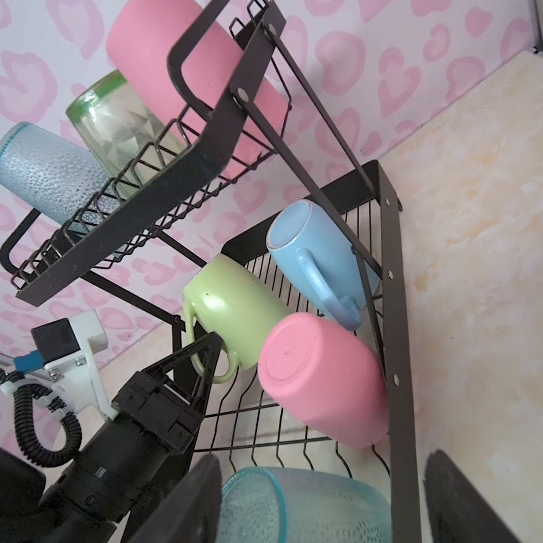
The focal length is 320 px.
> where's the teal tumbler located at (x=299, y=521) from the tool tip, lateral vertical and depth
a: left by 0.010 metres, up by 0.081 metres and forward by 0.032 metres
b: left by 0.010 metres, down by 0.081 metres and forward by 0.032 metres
b
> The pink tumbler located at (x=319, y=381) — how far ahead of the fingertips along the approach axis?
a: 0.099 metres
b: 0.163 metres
a
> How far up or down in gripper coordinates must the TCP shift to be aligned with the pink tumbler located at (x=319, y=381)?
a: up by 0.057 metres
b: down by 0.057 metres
b
